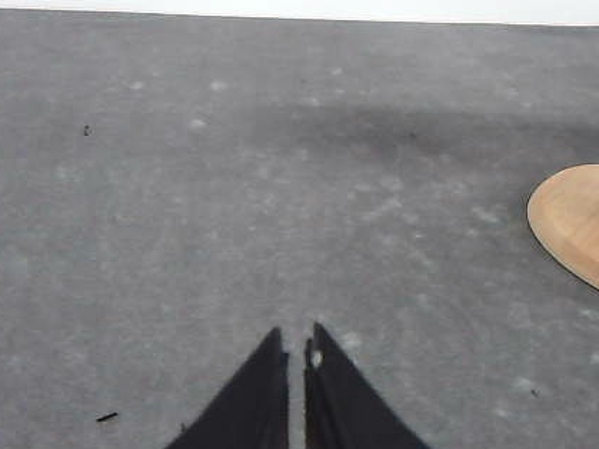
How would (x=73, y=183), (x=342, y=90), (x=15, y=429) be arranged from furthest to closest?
(x=342, y=90) → (x=73, y=183) → (x=15, y=429)

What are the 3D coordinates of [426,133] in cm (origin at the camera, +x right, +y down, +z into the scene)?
(9.7, -6.9, 49.0)

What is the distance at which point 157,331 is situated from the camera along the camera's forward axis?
296 millimetres

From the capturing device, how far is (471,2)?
733mm

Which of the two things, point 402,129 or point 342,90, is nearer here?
point 402,129

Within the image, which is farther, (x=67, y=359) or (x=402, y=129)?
(x=402, y=129)

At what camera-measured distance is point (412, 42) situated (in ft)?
2.193

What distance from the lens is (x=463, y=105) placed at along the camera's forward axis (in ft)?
1.776

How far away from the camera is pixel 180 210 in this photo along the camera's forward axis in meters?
0.378

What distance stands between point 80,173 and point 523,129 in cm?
33.2

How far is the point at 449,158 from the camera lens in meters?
0.461

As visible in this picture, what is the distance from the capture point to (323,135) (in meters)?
0.474

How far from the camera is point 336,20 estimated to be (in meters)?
0.714

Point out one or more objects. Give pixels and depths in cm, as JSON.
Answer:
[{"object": "bare dark grey table", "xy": [107, 206], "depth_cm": 37.6}]

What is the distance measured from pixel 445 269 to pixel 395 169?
0.109 m

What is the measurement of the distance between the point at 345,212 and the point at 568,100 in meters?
0.289

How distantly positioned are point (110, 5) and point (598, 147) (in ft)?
1.625

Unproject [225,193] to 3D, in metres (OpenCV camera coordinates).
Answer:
(-0.046, -0.019, 0.398)
